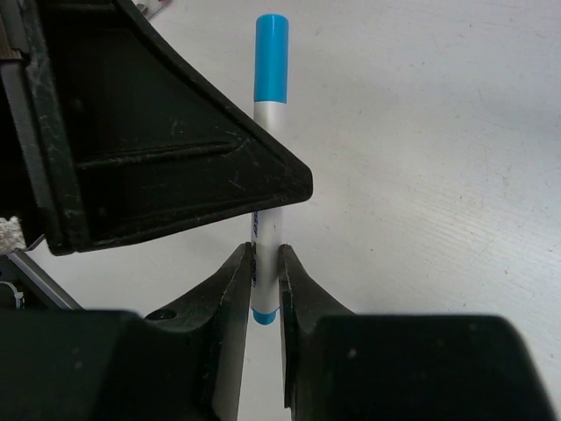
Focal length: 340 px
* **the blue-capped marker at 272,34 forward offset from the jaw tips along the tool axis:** 4.7 cm.
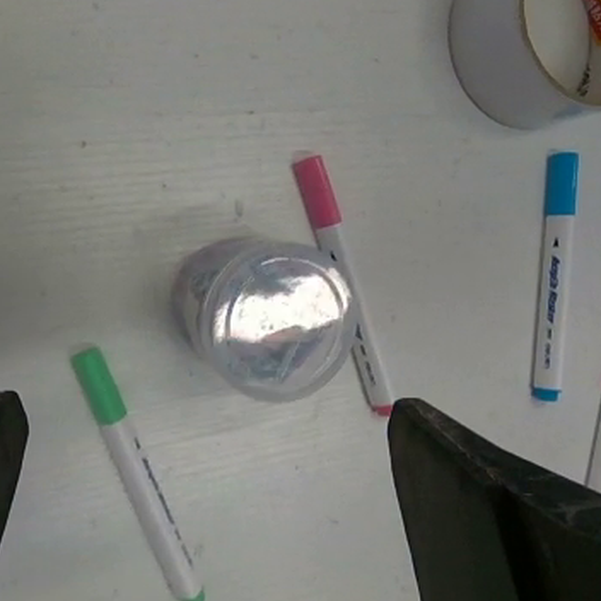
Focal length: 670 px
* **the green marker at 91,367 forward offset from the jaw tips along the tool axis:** 7.9 cm.
